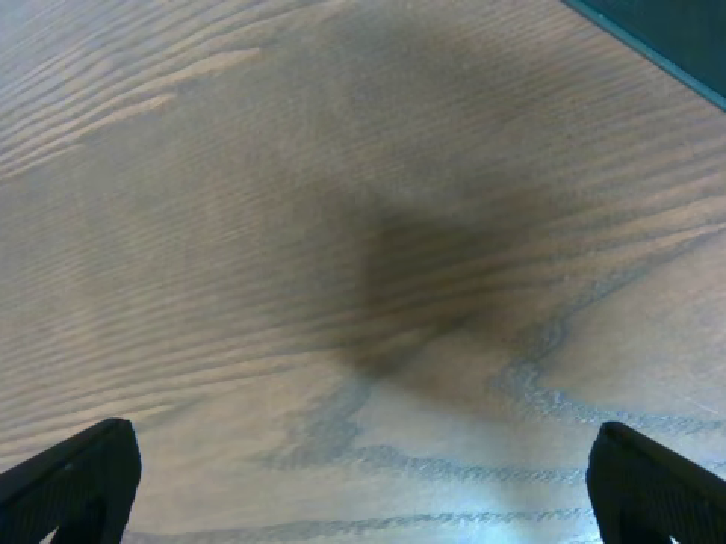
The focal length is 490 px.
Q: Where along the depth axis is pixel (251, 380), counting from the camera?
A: Its depth is about 24.7cm.
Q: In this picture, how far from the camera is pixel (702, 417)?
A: 18.7cm.
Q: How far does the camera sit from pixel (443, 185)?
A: 23.3cm or so.
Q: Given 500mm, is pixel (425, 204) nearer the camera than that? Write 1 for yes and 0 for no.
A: 1
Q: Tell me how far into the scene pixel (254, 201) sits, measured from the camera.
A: I'd say 26.4cm.
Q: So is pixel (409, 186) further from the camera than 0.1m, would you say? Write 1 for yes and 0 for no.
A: 1
